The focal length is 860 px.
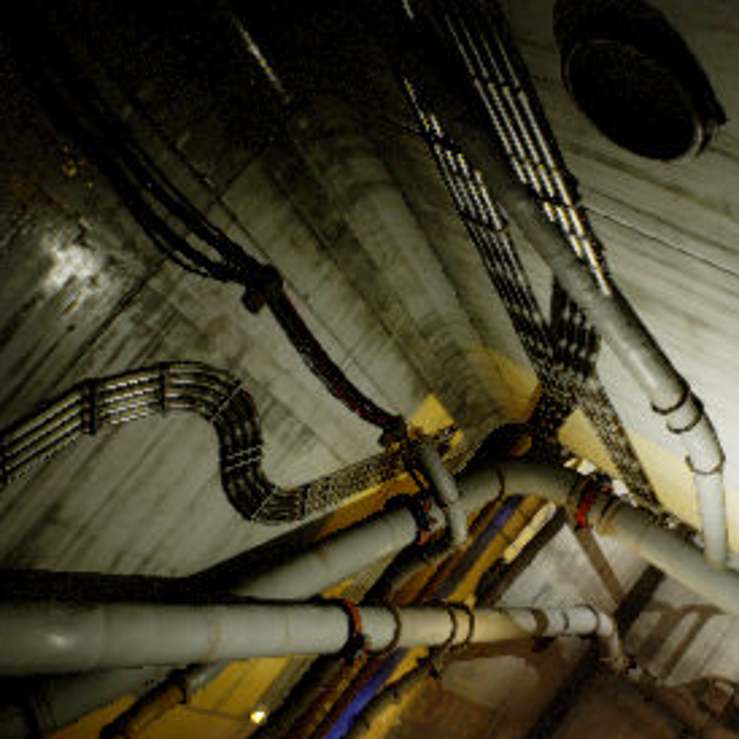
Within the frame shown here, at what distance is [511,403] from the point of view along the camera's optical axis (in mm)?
10987

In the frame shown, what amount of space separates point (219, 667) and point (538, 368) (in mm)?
4319

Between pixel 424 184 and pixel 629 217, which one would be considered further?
pixel 424 184

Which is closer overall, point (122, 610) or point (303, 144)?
point (122, 610)

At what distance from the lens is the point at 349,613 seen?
29.1 feet

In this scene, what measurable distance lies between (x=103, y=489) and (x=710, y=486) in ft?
17.1

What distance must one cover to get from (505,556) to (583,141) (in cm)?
1038

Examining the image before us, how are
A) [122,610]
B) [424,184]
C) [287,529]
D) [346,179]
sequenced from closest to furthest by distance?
[122,610]
[424,184]
[346,179]
[287,529]

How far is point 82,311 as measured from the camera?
6367mm

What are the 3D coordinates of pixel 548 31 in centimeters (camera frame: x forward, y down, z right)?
(424, -161, 88)

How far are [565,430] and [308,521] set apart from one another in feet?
10.8

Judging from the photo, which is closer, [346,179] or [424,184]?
[424,184]

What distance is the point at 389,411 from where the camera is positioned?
9674 mm

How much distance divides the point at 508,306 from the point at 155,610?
390 centimetres

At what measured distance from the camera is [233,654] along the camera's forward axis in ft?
24.4

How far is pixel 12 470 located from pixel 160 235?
2.02m

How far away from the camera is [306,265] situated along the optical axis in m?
7.72

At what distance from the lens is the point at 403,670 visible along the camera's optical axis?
1329 cm

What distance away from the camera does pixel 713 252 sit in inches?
188

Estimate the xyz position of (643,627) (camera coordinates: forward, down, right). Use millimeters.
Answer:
(20850, 6558, 6978)

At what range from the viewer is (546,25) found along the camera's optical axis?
4218mm

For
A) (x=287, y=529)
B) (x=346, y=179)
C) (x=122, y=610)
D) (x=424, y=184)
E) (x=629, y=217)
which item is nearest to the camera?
(x=629, y=217)

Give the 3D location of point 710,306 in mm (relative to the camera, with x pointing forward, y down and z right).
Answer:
(5290, -385, 2153)
